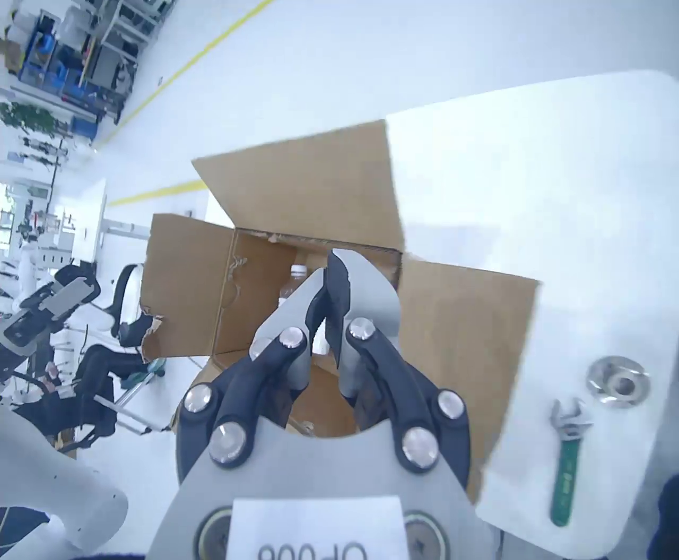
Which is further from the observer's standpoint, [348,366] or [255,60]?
[255,60]

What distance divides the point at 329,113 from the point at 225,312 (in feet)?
4.336

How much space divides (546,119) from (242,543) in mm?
474

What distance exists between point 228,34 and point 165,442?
3.577m

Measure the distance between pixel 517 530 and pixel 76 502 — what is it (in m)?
0.623

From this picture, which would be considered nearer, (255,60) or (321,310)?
(321,310)

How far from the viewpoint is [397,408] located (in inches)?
2.47

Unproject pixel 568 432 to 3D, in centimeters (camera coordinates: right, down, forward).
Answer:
(27.5, 18.5, 26.1)

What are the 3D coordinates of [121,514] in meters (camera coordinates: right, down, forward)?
(-0.350, 0.414, 0.390)

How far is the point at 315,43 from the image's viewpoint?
1.481 m

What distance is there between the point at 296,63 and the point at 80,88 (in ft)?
14.557

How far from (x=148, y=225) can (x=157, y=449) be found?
2.160m

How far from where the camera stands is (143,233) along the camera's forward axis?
6.669 feet

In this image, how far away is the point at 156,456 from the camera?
2.124 m

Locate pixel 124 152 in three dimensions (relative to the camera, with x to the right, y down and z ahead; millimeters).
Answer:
(-2843, -1655, 3449)

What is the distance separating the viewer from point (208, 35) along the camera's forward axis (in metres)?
2.381

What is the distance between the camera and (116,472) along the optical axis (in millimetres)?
2655

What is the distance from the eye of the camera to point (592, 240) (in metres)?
0.272

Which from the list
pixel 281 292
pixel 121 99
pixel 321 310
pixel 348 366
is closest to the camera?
pixel 348 366

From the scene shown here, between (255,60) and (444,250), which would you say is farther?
(255,60)

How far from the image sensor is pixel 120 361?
1.776m

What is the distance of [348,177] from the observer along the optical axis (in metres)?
0.222

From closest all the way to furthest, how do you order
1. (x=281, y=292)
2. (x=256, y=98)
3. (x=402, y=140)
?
(x=402, y=140) < (x=281, y=292) < (x=256, y=98)
